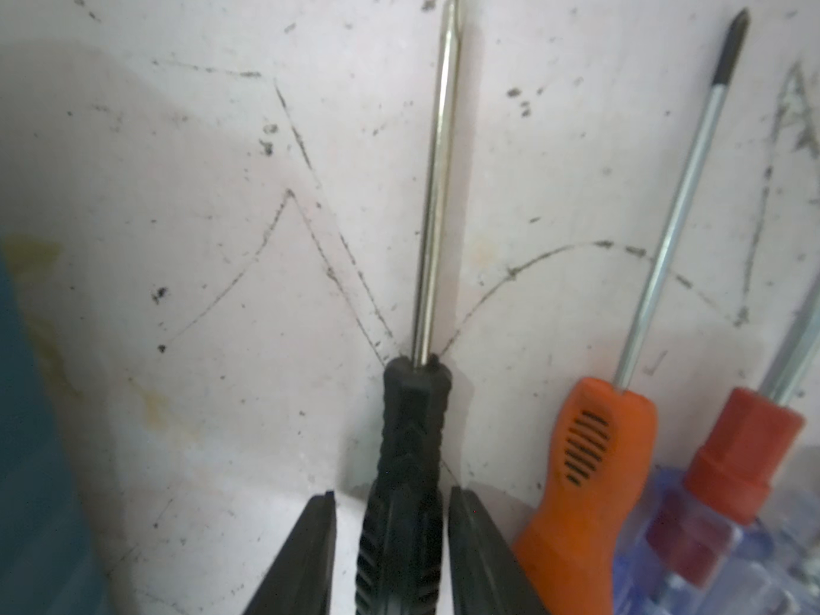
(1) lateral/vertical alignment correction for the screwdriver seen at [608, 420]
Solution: Right 4.6 centimeters; up 2.7 centimeters
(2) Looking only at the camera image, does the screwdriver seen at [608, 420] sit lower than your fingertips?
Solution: No
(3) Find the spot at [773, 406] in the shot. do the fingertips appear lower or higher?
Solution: Lower
